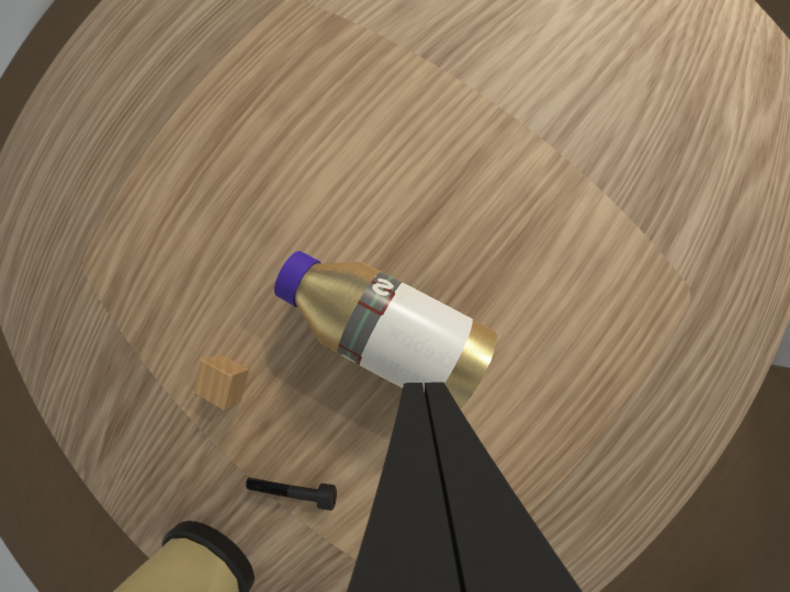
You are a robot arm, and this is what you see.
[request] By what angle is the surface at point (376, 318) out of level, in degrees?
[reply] About 9°
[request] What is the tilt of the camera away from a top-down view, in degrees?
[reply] About 5°
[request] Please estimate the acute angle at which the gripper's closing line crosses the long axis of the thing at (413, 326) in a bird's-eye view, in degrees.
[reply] About 28°
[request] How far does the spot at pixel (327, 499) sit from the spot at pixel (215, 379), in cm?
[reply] About 11 cm
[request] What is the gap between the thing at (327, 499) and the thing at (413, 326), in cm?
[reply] About 9 cm
